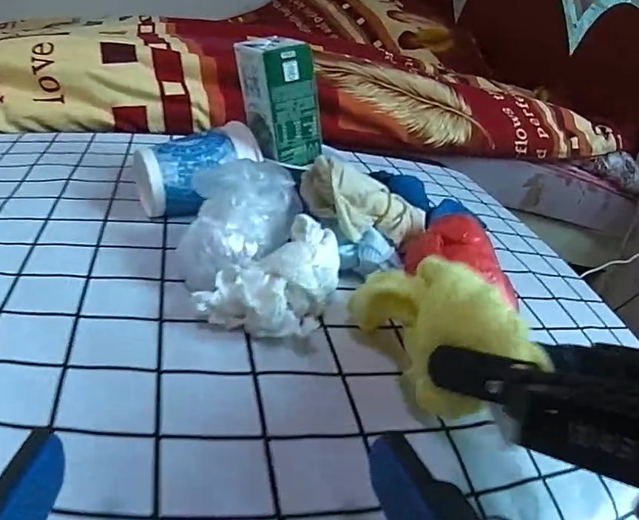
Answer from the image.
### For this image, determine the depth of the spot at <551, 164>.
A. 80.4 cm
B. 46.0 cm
A

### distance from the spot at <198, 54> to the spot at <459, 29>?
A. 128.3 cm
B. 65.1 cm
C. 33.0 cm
A

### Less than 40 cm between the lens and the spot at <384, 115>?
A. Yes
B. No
B

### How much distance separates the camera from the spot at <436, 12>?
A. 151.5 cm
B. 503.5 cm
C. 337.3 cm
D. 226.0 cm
A

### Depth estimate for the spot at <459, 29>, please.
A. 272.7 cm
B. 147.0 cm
B

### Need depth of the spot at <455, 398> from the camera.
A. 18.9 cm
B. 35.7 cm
A

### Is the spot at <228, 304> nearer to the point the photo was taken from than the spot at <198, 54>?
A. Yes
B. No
A

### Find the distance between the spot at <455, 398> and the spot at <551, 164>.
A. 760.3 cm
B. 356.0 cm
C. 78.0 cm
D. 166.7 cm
C

